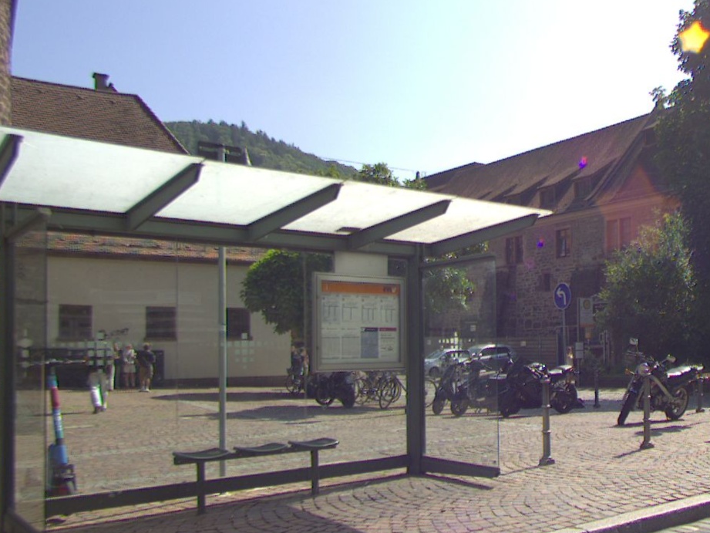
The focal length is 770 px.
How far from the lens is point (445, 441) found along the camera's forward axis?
1003 cm

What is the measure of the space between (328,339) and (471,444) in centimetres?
314

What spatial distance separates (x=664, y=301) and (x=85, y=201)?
28712 mm

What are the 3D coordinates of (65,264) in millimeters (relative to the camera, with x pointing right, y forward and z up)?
(-10262, 30144, -37)

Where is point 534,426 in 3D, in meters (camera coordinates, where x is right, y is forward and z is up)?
(2.76, 11.42, -2.37)

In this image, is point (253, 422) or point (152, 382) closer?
point (253, 422)

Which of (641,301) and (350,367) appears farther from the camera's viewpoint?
(641,301)

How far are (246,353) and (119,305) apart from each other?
25.0 metres

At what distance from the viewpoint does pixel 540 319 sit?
47400 millimetres

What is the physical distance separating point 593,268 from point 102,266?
25830 mm

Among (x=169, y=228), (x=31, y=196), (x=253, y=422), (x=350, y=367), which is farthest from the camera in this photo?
(x=253, y=422)

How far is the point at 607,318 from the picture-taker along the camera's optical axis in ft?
104

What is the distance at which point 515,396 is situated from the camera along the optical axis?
14.2 meters

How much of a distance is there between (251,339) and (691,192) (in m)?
19.7

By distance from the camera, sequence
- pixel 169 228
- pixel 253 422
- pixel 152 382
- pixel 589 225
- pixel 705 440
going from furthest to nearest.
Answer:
pixel 589 225
pixel 152 382
pixel 253 422
pixel 705 440
pixel 169 228

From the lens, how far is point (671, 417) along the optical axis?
11.9 m

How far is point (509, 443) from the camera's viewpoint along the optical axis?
9539 millimetres

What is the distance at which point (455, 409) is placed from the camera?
16406mm

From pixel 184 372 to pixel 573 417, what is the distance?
70.3 ft

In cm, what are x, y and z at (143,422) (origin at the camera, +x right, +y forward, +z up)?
(-385, 1499, -282)

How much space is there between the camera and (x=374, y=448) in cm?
982

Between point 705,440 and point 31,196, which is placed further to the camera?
point 705,440

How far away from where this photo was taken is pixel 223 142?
7372 millimetres
